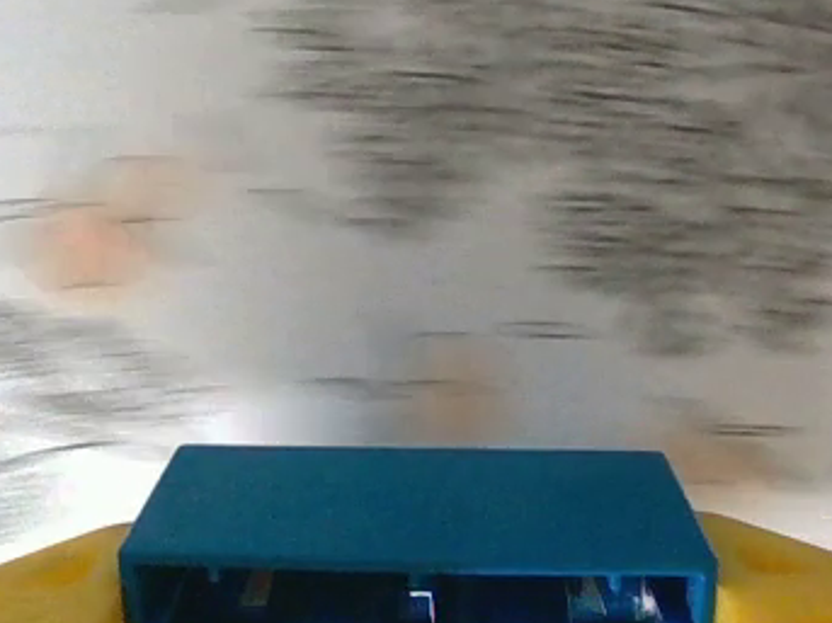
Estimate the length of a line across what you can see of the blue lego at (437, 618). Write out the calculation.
Real size ~ 4.7 cm
Endpoints: (127, 618), (711, 618)
Size in the image = 711 - 127 = 584 px
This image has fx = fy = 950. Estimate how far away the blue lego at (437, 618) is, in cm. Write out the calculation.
Distance from the camera = focal length * real size / size in the image = 950 * 4.7 / 584 = 7.6 cm
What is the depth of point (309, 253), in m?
0.11
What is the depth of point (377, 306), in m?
0.11
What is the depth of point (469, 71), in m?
0.10
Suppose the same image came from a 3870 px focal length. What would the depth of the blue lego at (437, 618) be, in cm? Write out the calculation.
Distance from the camera = focal length * real size / size in the image = 3870 * 4.7 / 584 = 31.1 cm
